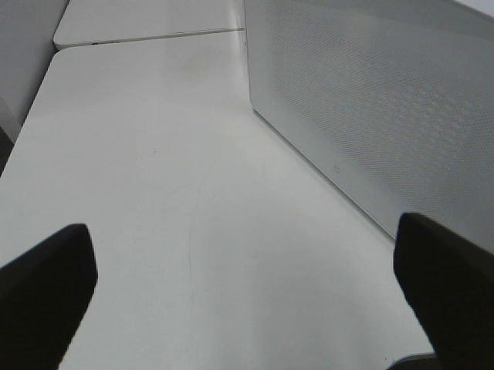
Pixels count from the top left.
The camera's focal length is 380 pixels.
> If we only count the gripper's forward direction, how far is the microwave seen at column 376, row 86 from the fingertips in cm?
22.0 centimetres
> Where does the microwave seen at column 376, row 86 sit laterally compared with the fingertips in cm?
right by 11.2 centimetres
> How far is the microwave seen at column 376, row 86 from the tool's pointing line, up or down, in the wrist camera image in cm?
up by 2.3 centimetres
